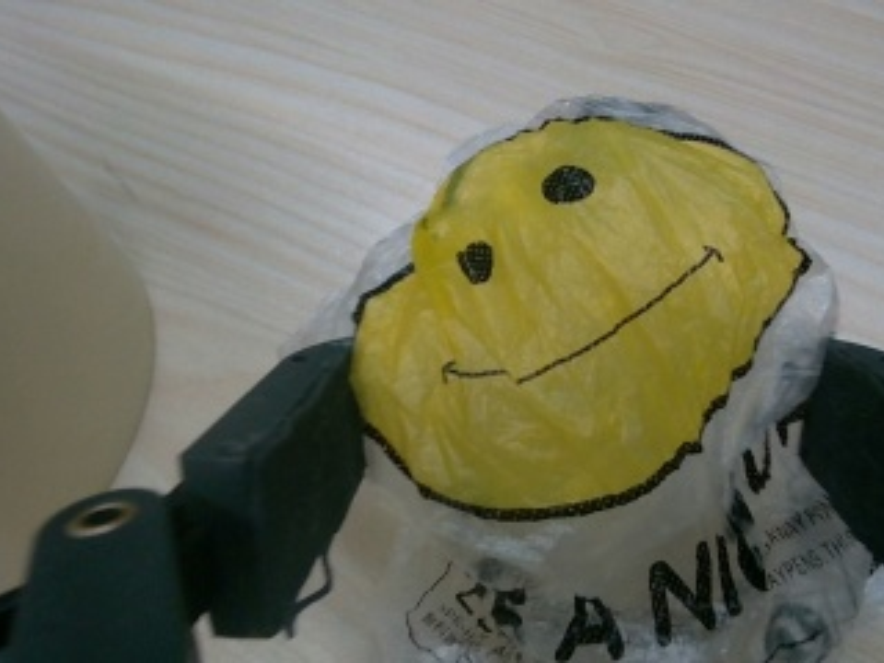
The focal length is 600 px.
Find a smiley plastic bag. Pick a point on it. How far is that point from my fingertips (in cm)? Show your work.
Where the fingertips would meet: at (576, 366), depth ~ 11.2 cm
Smiley plastic bag: at (589, 316), depth ~ 7.8 cm
Ahead = object depth - fingertip depth = 7.8 - 11.2 = -3.4 cm
Right of the fingertips ~ -0.1 cm
Down from the fingertips ~ -0.8 cm
Straight-line distance = sqrt(ahead**2 + right**2 + down**2) = sqrt((-3.4)**2 + (-0.1)**2 + (-0.8)**2) = 3.5 cm
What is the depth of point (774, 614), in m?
0.110
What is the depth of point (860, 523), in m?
0.083
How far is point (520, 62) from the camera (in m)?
0.210
